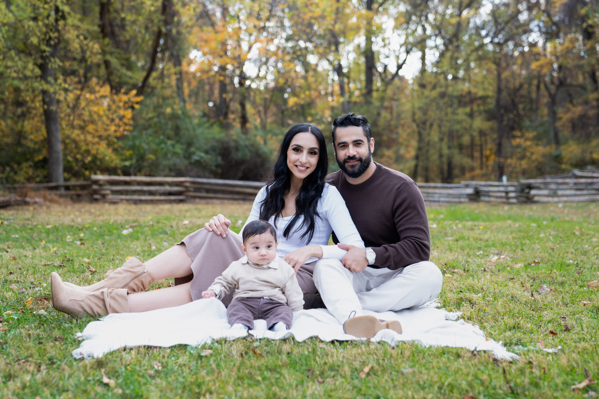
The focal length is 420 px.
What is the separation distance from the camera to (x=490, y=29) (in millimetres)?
21672

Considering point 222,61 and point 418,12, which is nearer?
point 222,61

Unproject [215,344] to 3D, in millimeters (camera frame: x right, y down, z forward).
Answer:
(-494, 853, 2480)

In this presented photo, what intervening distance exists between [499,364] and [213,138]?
14.9 metres

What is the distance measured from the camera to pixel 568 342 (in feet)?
8.47

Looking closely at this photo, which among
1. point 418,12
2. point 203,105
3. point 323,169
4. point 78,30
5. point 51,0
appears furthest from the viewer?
point 203,105

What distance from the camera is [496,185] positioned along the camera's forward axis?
49.5 ft

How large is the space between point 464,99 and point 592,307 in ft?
80.6

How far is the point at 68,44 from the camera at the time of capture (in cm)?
1267

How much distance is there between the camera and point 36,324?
283cm

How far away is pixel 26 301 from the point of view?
11.1 ft

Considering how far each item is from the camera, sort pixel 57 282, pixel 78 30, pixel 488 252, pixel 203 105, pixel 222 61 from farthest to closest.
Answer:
pixel 203 105 > pixel 222 61 > pixel 78 30 > pixel 488 252 > pixel 57 282

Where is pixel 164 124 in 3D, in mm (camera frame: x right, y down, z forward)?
(-4850, -2697, 15250)

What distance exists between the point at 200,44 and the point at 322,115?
19.0ft

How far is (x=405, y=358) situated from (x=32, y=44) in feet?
44.2

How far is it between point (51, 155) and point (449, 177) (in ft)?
72.2

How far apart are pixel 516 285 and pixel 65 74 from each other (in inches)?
601

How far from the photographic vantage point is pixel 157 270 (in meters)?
3.13

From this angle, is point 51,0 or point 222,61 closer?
point 51,0

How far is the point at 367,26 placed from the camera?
58.4 feet

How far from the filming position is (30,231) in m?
6.99

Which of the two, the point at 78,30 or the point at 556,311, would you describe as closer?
the point at 556,311

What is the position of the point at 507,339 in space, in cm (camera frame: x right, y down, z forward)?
(131, 89, 267)
